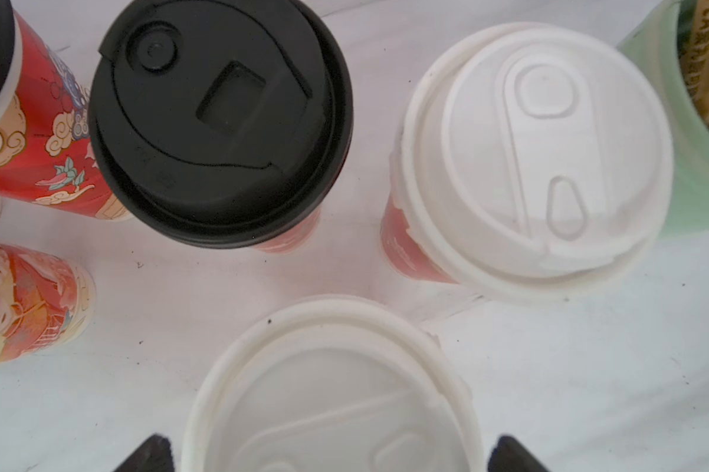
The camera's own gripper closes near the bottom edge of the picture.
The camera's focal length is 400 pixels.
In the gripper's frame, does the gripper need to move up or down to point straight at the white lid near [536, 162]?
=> Up
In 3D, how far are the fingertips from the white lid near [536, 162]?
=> About 9.7 cm
